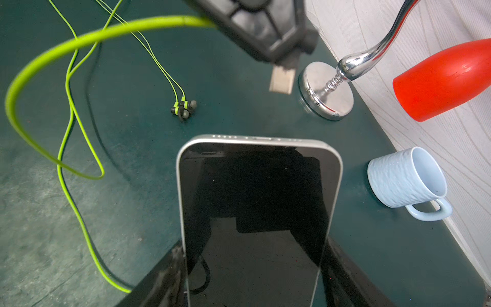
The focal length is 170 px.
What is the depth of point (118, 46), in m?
0.278
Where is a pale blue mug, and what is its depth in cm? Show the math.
Location: (406, 178)
Edges: (398, 151), (418, 219)
Apparent span = sqrt((418 - 398)^2 + (219 - 151)^2) = 71 px
Real span ≈ 13.8 cm
Depth = focal length * real span / apparent span = 170 * 13.8 / 71 = 33.0 cm
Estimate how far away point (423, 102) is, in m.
0.256
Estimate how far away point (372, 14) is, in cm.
47.0
